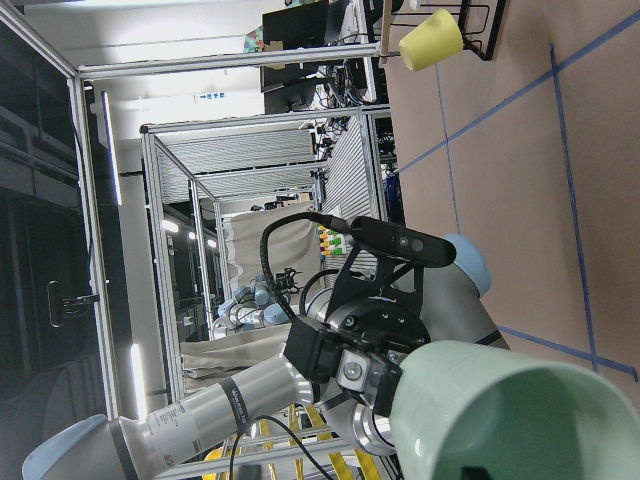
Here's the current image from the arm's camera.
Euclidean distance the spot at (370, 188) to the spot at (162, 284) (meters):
0.97
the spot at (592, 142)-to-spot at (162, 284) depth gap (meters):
1.21
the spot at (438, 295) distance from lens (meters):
0.43
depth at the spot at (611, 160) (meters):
0.55
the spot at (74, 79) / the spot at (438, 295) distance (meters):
1.32
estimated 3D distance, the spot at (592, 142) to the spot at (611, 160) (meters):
0.04
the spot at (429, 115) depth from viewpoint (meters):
1.12
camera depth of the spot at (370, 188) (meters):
2.07
